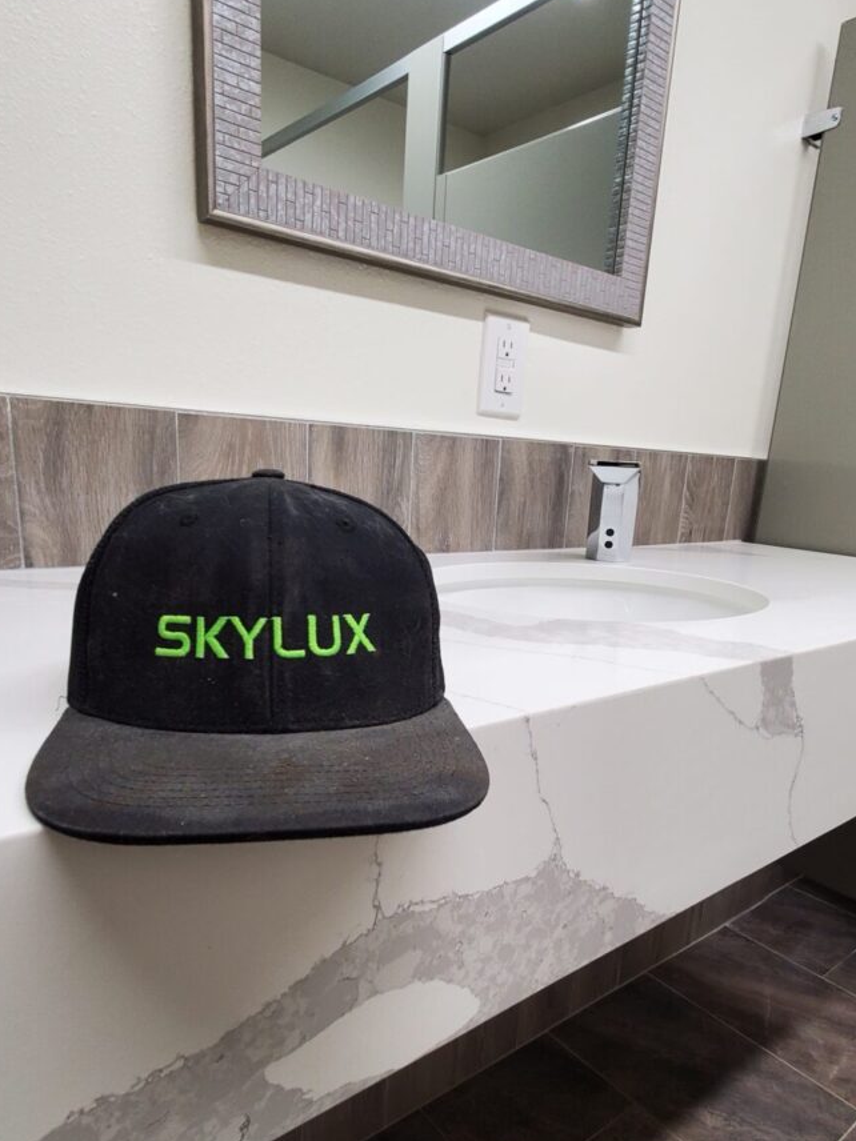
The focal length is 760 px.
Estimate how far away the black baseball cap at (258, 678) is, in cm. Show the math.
Opposite edges: (26, 776), (490, 779)
Real size ~ 22.1 cm
Apparent size = sqrt((490 - 26)**2 + (779 - 776)**2) = 464 px
Distance = focal length * real size / apparent size = 760 * 22.1 / 464 = 36.2 cm
